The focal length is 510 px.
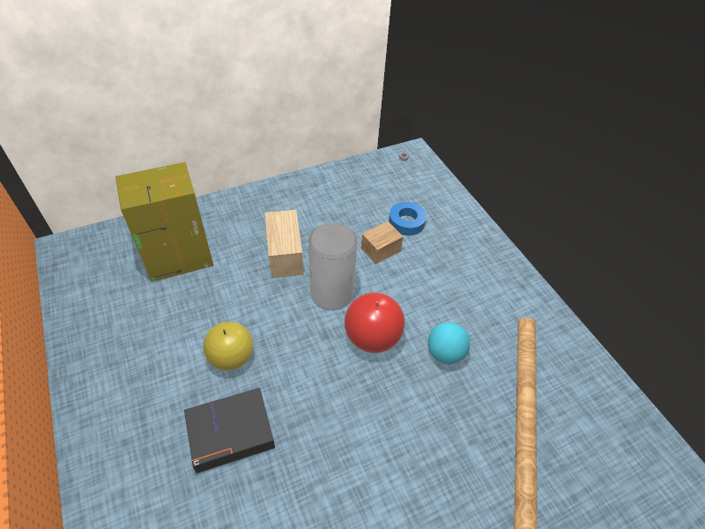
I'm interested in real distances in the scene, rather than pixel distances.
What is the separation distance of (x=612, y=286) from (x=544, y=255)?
280 millimetres

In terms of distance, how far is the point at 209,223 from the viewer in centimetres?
86.5

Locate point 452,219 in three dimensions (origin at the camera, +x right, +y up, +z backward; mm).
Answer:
(174, 77, -893)

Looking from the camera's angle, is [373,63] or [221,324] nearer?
[221,324]

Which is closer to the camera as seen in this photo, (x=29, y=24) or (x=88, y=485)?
(x=88, y=485)

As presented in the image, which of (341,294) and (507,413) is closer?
(507,413)

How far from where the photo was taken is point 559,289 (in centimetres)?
198.1

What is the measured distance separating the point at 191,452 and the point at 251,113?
70.3 cm

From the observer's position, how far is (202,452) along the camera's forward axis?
1.956ft

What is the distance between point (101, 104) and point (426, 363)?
2.365ft

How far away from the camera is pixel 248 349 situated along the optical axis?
2.193ft

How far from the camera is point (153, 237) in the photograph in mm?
718

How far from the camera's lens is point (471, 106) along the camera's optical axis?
2.758 m

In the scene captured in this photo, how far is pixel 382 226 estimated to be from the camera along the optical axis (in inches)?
32.58

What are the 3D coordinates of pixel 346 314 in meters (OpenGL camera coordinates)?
(-0.008, -0.067, -0.694)

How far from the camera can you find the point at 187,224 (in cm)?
72.3

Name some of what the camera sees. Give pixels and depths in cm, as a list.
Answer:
- box [228,429]: 61.5 cm
- block [284,243]: 77.1 cm

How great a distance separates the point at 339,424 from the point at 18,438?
0.349 metres
